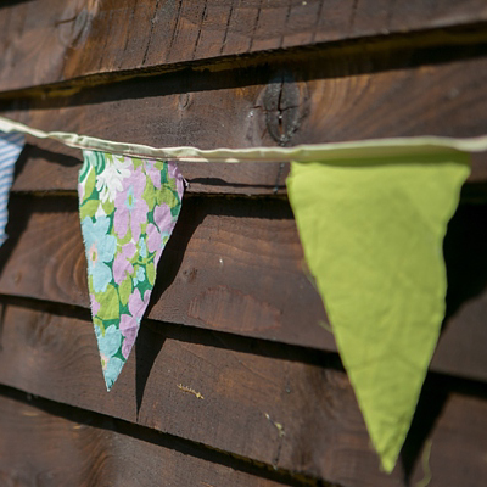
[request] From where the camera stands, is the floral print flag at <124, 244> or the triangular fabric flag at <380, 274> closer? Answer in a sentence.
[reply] Depth-wise, of the floral print flag at <124, 244> and the triangular fabric flag at <380, 274>, the nearer is the triangular fabric flag.
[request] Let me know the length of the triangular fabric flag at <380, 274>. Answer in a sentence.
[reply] Based on the photo, the length of the triangular fabric flag at <380, 274> is estimated at 21.6 cm.
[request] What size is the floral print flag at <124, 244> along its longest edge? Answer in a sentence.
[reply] The true length of the floral print flag at <124, 244>, not its pixel size, is 19.9 cm.
